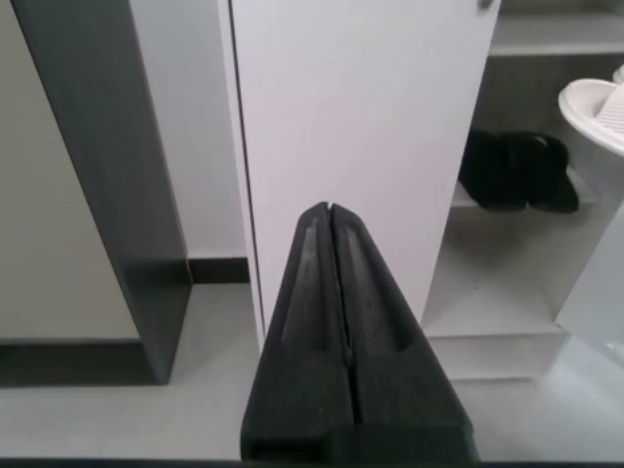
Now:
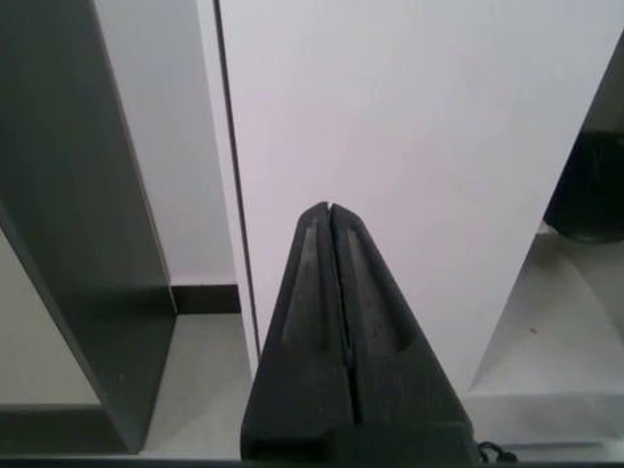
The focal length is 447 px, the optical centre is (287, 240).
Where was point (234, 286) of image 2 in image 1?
[244, 259]
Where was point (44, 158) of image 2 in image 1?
[109, 150]
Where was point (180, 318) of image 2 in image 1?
[195, 287]
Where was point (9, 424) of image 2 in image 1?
[64, 363]
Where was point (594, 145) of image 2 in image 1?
[511, 141]
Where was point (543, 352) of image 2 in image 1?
[482, 304]
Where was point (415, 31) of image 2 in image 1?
[358, 69]
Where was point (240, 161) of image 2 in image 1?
[249, 151]
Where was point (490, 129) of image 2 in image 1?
[412, 130]
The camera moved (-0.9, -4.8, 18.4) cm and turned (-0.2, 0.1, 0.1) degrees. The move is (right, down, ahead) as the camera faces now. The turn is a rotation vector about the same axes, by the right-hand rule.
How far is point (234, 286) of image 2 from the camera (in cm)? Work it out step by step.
Match in image 1: (244, 259)
Lens distortion: small
With the camera's turn undone = (244, 259) rotated by (0.2, -0.1, -0.1) degrees = (243, 258)
Parallax in y = 258 - 286 = -28 px
Pixels from centre = 258 - 240 = 18 px
Depth = (focal length * move down - pixels from centre * move ahead) / parallax = (447 * (-4.8) - 18 * 18.4) / (-28) = (-2145.6 - 331.2) / (-28) = -2476.8 / (-28) = 88.5 cm
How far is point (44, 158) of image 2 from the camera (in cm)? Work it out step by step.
Match in image 1: (109, 150)
Lens distortion: small
With the camera's turn undone = (109, 150) rotated by (0.2, -0.1, -0.1) degrees = (108, 149)
Parallax in x = 108 - 44 = 64 px
Pixels from centre = 108 - 287 = -179 px
Depth = (focal length * move right - pixels from centre * move ahead) / parallax = (447 * (-0.9) - (-179) * 18.4) / 64 = (-402.3 - (-3293.6)) / 64 = 2891.3 / 64 = 45.2 cm
